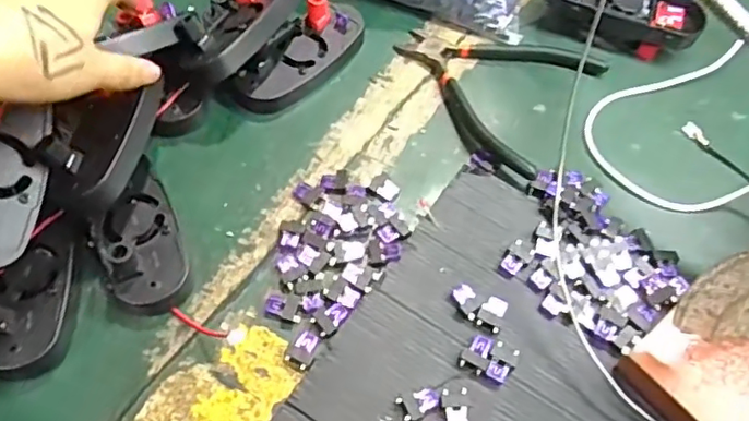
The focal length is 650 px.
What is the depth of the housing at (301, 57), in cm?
47.8
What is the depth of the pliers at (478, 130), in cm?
47.2
